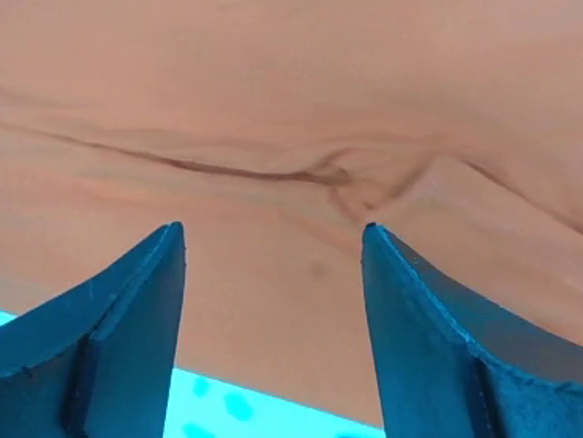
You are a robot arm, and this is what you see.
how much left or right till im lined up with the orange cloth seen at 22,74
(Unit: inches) From here, 4.7 inches to the left.
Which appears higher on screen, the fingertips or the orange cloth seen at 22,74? The orange cloth seen at 22,74 is higher in the frame.
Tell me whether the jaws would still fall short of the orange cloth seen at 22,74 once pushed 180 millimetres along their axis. no
